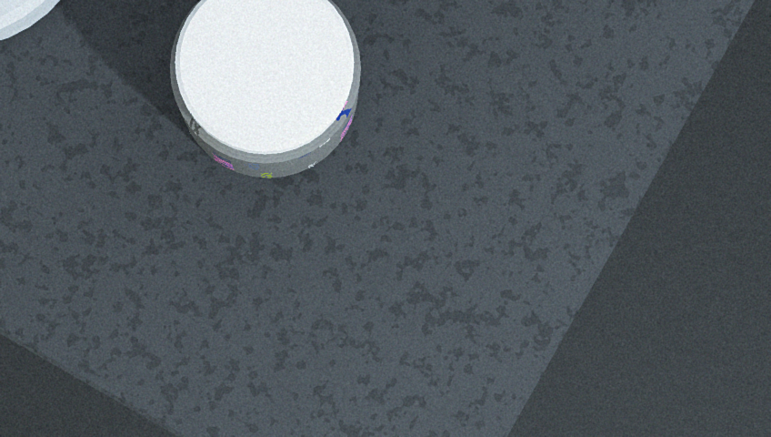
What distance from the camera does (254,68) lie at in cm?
107.3

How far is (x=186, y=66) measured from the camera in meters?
1.072

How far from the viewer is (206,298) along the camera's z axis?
3.808ft

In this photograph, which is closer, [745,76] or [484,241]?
[484,241]

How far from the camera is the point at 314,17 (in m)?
1.075

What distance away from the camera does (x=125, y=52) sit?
1.168m

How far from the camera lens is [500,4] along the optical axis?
46.20 inches

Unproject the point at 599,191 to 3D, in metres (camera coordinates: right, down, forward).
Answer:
(0.096, -0.012, 1.169)

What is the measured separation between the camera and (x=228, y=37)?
1074 millimetres

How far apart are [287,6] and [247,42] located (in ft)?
0.072

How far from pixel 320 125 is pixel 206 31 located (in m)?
0.061

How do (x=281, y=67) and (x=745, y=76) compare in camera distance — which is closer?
(x=281, y=67)

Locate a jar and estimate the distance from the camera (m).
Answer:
(266, 82), 1.073 m

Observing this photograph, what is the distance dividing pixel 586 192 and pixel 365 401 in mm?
136

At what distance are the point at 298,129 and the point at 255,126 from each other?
1.8 centimetres

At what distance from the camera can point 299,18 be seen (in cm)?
107.5

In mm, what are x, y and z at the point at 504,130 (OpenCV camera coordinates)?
(53, -39, 1169)

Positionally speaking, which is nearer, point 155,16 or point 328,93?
point 328,93
